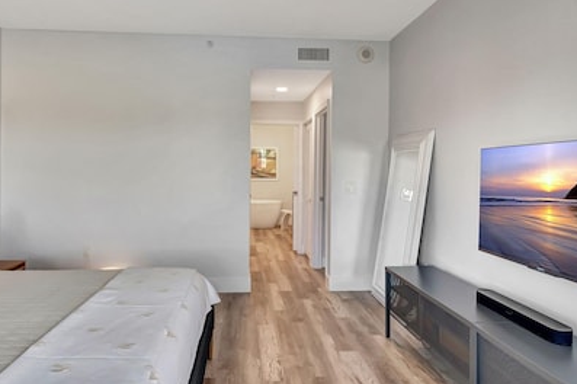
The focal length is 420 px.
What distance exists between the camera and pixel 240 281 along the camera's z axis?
4487 millimetres

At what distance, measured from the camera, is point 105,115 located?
4.24 metres

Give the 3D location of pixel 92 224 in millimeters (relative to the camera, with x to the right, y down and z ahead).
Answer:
(-2032, 336, 4277)

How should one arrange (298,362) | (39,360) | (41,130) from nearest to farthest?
(39,360) → (298,362) → (41,130)

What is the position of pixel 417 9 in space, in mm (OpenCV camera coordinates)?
(1097, -1562, 3662)

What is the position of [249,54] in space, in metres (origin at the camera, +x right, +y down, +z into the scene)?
(-0.42, -1.43, 4.38)

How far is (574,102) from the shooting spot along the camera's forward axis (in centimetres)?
211

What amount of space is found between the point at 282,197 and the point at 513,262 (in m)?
7.44

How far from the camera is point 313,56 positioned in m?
4.47

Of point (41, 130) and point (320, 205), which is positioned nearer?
point (41, 130)

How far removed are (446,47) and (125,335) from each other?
305 centimetres

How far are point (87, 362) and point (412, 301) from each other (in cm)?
228

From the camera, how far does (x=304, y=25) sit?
4.01m

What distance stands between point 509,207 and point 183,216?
9.92 ft

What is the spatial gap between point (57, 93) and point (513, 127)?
406cm

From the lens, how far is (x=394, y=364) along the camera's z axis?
294 centimetres

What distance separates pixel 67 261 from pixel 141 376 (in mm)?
3424

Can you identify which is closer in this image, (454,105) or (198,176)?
(454,105)

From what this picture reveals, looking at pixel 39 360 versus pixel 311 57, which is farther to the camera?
pixel 311 57

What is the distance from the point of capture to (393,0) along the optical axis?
3464mm

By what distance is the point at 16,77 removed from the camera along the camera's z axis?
4.12 meters

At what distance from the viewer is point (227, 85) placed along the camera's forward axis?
4364mm

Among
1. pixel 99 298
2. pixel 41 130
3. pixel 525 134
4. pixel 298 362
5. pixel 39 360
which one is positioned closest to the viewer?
pixel 39 360
